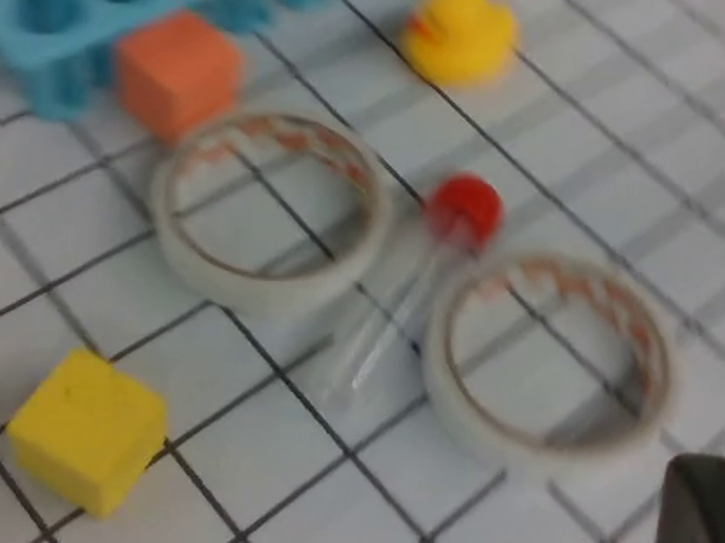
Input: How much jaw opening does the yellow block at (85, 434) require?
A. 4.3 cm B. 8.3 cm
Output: A.
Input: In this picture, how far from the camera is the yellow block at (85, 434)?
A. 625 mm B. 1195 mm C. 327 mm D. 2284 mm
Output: C.
